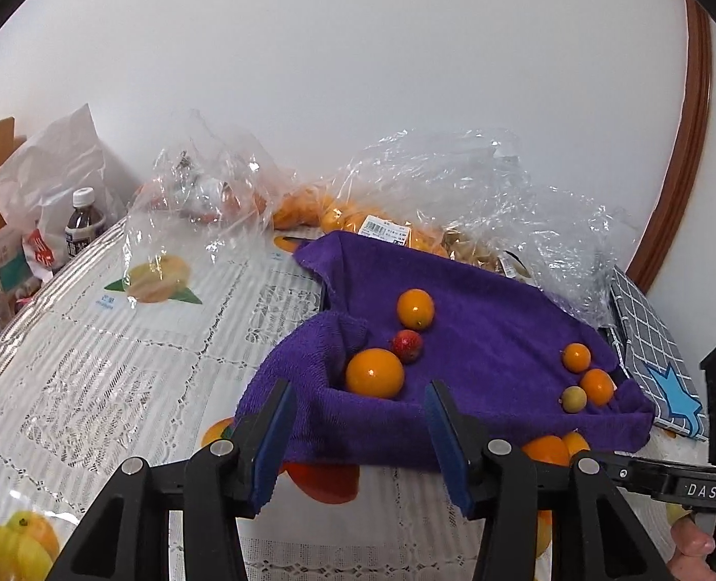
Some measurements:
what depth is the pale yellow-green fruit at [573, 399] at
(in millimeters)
Looks like 214 millimeters.

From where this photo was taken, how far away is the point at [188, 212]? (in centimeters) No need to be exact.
It's about 26 centimeters away.

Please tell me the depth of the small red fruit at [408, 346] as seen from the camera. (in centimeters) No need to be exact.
Somewhere near 22 centimeters.

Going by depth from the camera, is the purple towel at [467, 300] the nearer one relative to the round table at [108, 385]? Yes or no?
No.

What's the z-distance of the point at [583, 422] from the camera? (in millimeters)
I'd estimate 170 millimeters.

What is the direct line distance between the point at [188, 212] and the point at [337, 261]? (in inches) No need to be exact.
That's roughly 6 inches.

